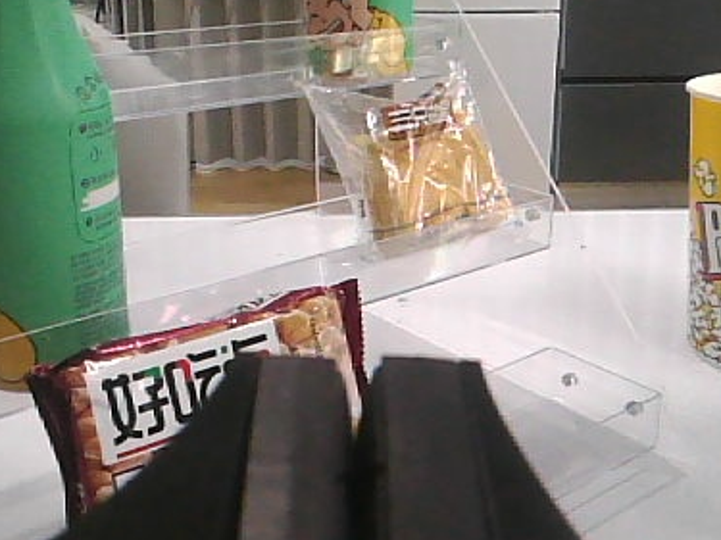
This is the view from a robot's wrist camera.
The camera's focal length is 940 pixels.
The distance between the lens and pixel x=400, y=233 is 49.0 centimeters.
In this image, the depth of pixel x=27, y=250 is roughly 36.4 centimeters.
The 3D distance between pixel x=27, y=250 and pixel x=452, y=118 comes to 25.2 centimeters.
